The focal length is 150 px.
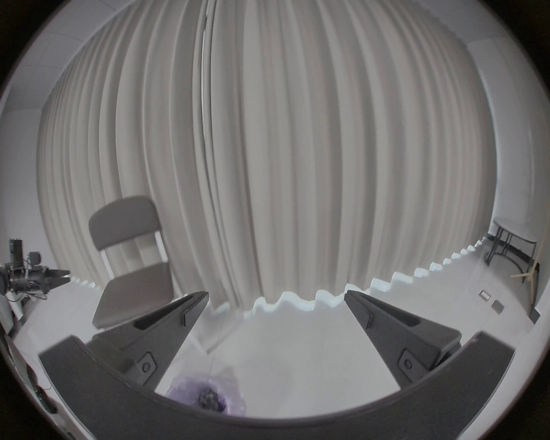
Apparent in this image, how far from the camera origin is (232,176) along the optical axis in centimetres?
64.7

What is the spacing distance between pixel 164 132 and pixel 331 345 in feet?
4.50

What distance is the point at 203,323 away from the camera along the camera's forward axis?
30.13 inches

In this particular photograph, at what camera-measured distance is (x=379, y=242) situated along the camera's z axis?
728 mm

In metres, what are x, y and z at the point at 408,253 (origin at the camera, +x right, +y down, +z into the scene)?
(0.941, 0.235, 0.800)

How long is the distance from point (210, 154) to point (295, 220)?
508 millimetres

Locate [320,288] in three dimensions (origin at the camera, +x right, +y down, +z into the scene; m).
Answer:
(0.291, 0.438, 0.873)

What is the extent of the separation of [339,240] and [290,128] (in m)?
0.60

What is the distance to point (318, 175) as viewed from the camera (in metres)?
0.64

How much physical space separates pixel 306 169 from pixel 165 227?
2.593ft

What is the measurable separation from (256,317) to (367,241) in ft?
2.65

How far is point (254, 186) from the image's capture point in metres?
0.66

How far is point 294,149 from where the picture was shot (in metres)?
0.62

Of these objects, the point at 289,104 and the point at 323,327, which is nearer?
the point at 289,104

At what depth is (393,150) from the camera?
2.026 feet

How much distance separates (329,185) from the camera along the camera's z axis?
2.207 ft

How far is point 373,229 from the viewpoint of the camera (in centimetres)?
71.2

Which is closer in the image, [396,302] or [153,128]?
[153,128]

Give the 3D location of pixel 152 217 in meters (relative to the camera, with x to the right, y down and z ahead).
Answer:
(-0.642, -0.013, 0.644)

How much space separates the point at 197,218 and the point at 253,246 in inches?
13.33
